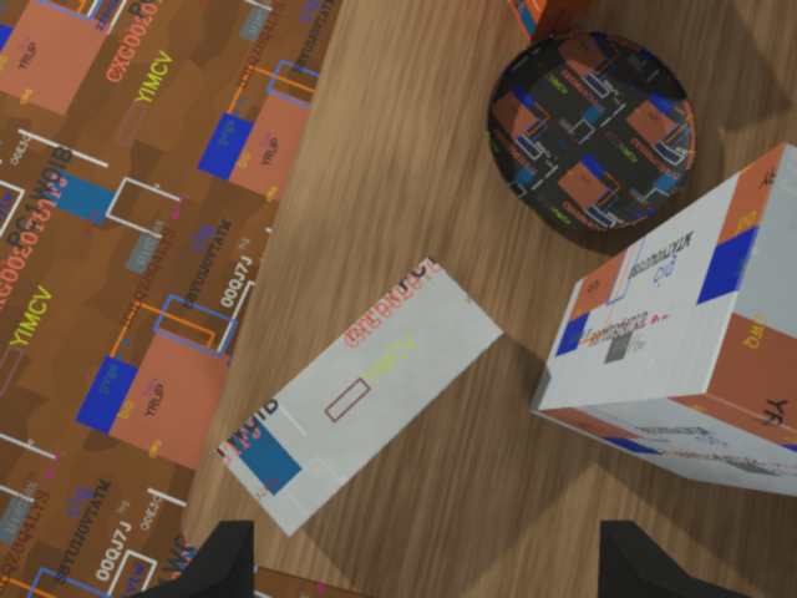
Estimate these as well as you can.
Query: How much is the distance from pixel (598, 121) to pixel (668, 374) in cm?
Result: 26.5 cm
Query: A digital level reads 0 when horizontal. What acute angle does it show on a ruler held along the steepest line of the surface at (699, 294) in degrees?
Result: 90°
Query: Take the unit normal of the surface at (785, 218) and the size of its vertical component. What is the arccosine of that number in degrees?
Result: 0°
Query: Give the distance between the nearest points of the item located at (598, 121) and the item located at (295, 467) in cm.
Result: 7.4 cm
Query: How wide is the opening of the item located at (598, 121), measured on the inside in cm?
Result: 13.4 cm
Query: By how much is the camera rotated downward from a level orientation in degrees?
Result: 79°
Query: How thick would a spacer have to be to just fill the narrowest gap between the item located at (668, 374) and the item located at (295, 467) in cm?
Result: 3.7 cm
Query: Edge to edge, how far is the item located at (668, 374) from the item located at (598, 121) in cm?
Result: 3.1 cm
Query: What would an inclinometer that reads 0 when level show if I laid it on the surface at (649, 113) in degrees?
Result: 0°
